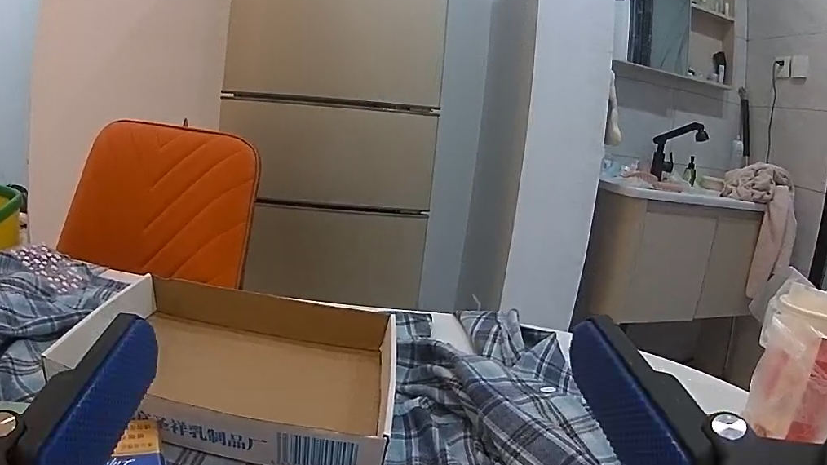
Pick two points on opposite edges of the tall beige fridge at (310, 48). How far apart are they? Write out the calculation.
Real span ≈ 50.5 cm
Edge pixels: (228, 40), (442, 61)
Span in pixels = √((442 − 228)² + (61 − 40)²) = 215 px
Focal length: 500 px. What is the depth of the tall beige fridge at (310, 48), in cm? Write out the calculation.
Depth = focal length × real span / span in pixels = 500 × 50.5 / 215 = 117.4 cm
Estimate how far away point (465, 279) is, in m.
1.673
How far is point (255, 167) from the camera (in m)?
0.619
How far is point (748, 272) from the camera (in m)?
1.330
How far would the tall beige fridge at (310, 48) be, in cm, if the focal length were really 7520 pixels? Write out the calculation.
Depth = focal length × real span / span in pixels = 7520 × 50.5 / 215 = 1766.3 cm
